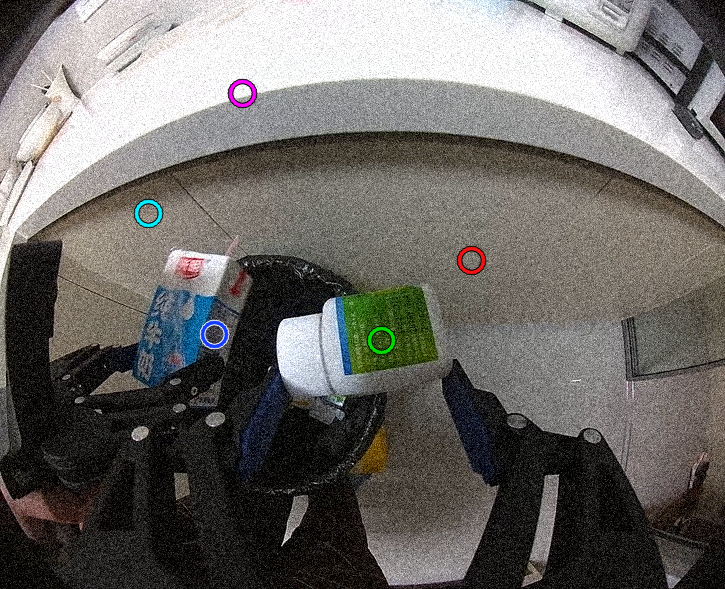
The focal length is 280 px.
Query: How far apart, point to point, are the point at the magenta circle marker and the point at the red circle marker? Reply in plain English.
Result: Going straight from the point at the magenta circle marker to the point at the red circle marker covers 12.4 inches.
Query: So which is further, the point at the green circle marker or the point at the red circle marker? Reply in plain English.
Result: Of the point at the green circle marker and the point at the red circle marker, the more remote from the camera is the point at the red circle marker.
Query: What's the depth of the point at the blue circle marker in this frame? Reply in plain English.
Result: The distance from the camera to the point at the blue circle marker comes out to 6.6 inches.
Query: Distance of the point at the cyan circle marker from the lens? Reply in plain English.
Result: The point at the cyan circle marker sits 9.1 inches from the camera.
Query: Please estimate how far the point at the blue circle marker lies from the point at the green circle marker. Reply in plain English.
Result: Straight-line distance, the point at the blue circle marker to the point at the green circle marker: 5.0 inches.
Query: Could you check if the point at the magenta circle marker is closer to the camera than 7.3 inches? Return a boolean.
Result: True
